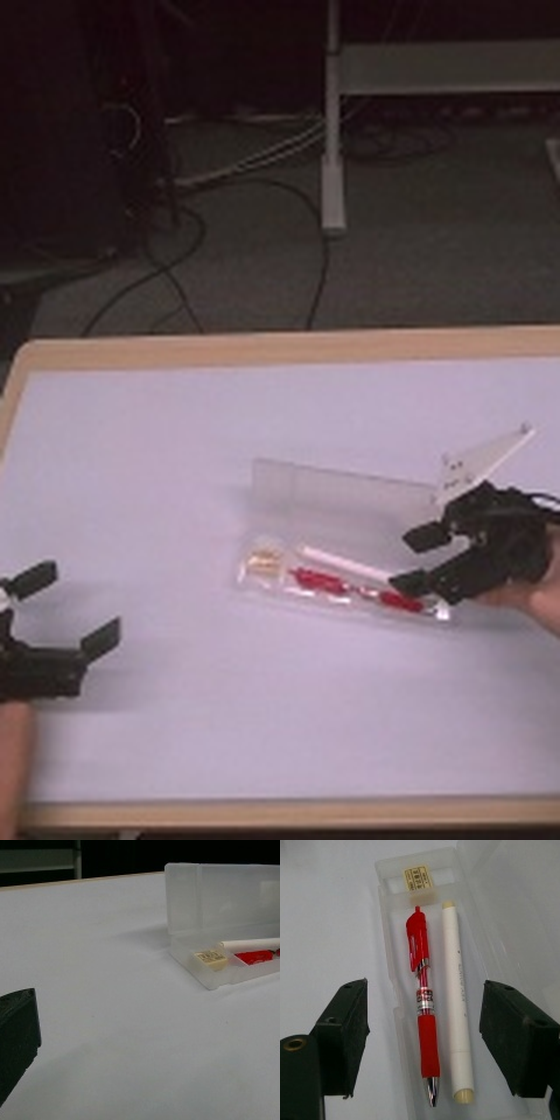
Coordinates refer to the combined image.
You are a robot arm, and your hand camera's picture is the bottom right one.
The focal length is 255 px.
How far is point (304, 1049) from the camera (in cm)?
6.5
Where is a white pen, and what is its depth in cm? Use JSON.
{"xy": [456, 998], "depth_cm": 16.9}
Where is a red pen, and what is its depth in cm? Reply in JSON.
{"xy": [424, 998], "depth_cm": 17.0}
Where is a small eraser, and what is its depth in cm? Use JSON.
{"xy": [418, 878], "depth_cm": 21.7}
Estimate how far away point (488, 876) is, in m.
0.220
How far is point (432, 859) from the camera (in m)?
0.230
